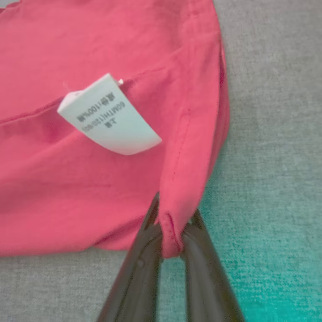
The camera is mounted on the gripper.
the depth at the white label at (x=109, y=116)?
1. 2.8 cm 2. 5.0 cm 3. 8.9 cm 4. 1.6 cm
3
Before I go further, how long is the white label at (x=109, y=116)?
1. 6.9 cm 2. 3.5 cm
2
